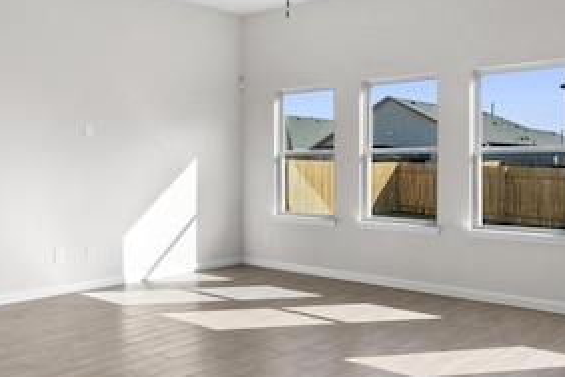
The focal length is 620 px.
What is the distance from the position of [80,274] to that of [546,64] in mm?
4765

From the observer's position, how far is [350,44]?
6.60 m

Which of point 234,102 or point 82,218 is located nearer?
point 82,218

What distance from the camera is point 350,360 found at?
4071mm

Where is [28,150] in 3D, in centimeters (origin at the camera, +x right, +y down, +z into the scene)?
(-233, -36, 580)

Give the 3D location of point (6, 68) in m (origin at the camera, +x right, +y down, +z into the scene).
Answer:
(-2.46, -1.08, 5.59)

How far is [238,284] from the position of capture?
257 inches

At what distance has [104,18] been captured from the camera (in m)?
6.29

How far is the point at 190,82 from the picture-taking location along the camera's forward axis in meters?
7.13

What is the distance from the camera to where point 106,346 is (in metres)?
4.41

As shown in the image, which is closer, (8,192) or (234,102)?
(8,192)

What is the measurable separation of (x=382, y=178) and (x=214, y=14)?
2807 mm

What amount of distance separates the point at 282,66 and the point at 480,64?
8.01ft

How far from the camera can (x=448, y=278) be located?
594cm

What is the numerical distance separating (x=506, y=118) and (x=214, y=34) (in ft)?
11.6

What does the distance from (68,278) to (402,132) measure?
362cm

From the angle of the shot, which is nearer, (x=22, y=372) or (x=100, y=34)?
(x=22, y=372)

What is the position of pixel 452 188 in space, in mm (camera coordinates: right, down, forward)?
(1615, -7, 5893)

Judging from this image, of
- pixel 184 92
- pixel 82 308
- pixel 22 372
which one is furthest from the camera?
pixel 184 92

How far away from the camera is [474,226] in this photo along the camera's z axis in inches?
228

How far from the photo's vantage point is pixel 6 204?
5668mm

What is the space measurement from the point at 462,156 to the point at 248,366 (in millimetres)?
3013

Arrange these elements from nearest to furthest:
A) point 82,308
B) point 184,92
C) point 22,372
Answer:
point 22,372, point 82,308, point 184,92
